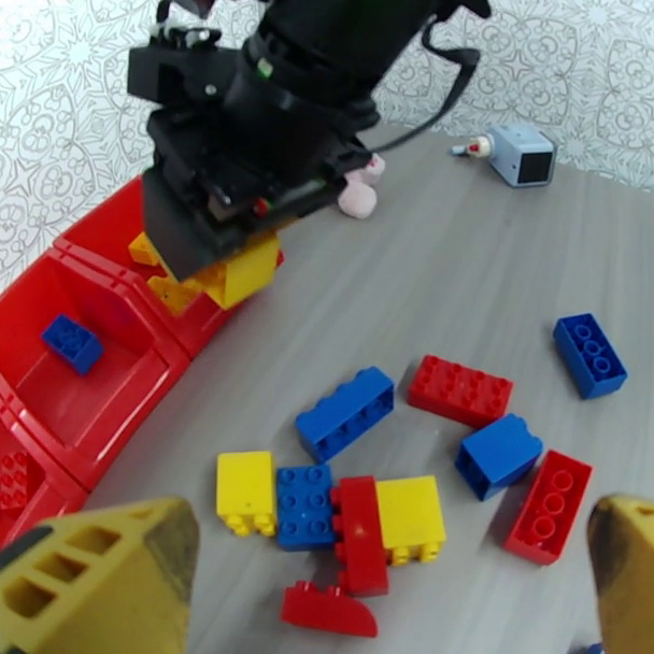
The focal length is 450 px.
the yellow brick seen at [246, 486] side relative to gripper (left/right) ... left
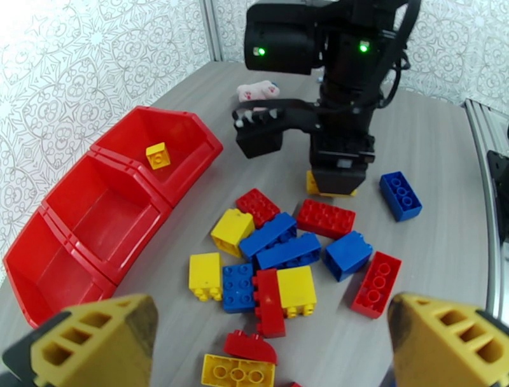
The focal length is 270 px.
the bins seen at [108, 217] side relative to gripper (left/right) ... left
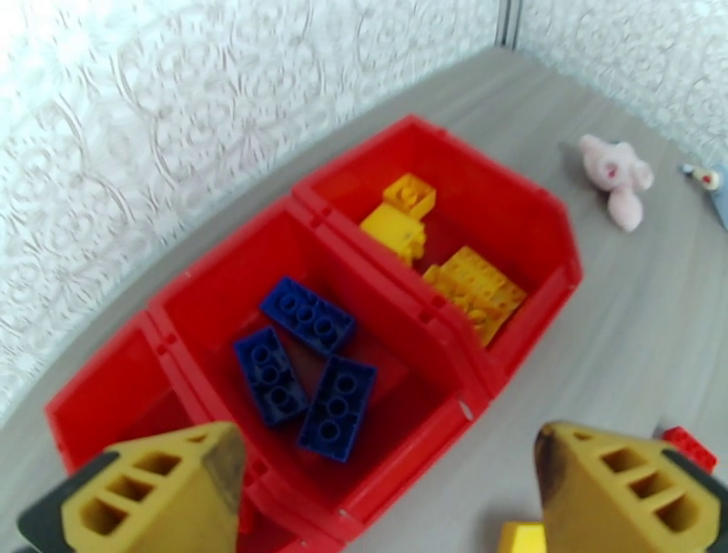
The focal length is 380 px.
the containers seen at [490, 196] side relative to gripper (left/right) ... right
